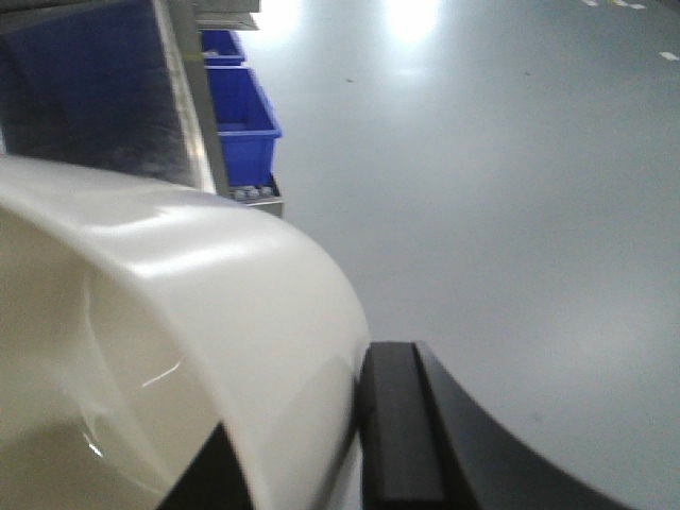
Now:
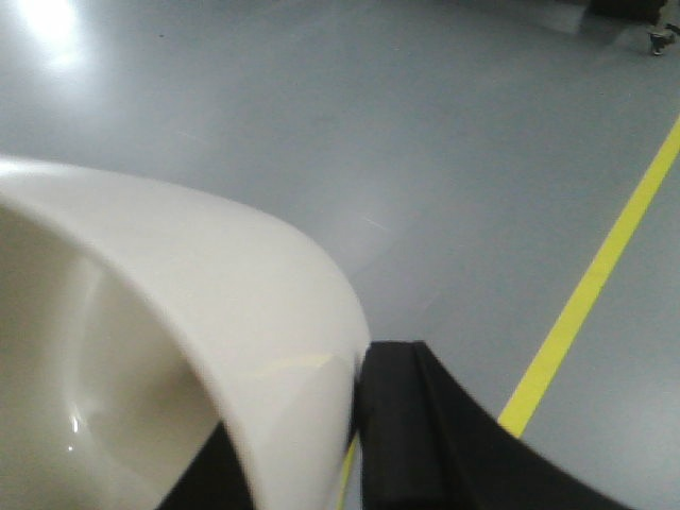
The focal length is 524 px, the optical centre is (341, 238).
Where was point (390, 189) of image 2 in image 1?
[544, 212]
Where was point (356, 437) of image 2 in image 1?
on the gripper
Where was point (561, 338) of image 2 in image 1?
out of view
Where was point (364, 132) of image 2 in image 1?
[528, 148]
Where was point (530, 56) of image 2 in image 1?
out of view
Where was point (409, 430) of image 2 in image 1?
on the gripper
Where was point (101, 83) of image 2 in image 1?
[281, 57]
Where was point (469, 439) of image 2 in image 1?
on the gripper
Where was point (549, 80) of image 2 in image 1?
out of view
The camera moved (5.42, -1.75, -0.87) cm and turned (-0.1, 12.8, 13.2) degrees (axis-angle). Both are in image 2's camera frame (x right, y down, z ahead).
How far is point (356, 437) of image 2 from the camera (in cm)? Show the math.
In image 1: it moves with the camera, so can't triangulate
Depth by eye ≈ 10.9 cm
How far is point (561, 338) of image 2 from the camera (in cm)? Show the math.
In image 1: out of view, so can't triangulate
Depth by eye ≈ 125.7 cm
